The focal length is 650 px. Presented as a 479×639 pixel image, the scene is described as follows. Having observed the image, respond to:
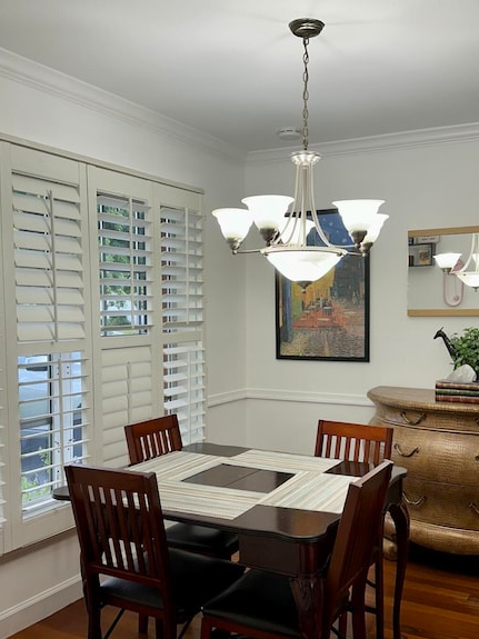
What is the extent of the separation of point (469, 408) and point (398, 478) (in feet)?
3.25

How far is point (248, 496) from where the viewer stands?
2456 millimetres

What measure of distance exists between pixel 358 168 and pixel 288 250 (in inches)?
88.2

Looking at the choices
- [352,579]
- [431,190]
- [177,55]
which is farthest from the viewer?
[431,190]

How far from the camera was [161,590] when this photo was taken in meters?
2.23

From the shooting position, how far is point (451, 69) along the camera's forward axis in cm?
304

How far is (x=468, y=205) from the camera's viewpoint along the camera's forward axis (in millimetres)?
4016

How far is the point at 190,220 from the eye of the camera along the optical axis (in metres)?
4.19

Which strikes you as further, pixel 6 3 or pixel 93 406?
pixel 93 406

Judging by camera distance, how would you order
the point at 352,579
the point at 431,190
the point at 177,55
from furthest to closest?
the point at 431,190
the point at 177,55
the point at 352,579

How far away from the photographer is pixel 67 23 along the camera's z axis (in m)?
2.63

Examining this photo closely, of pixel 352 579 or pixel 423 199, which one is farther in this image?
pixel 423 199

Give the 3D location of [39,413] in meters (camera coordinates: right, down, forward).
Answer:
(-0.95, 0.45, 3.14)

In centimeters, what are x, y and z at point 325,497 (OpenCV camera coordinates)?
(32, 67, 242)

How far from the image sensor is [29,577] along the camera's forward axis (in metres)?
3.13

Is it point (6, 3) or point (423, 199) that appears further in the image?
point (423, 199)

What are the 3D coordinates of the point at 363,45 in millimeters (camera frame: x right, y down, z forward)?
(526, -1153, 2764)

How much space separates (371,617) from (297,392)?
179 centimetres

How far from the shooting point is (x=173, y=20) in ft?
8.44

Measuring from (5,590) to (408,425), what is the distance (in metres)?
2.26

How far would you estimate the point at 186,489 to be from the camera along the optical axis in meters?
2.55

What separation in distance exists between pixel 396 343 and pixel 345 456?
1.31 meters

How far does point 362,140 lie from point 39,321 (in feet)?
7.95
